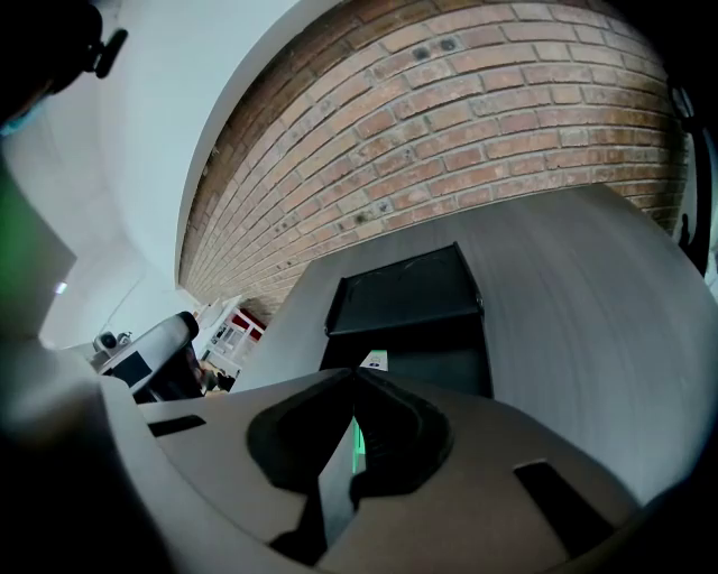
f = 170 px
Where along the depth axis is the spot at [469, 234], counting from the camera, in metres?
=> 0.360
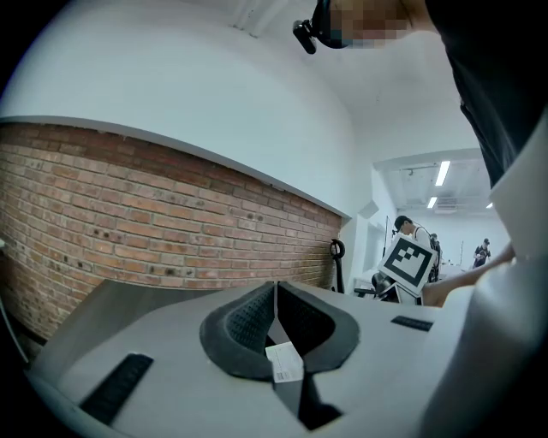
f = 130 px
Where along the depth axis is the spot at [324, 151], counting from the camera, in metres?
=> 0.955
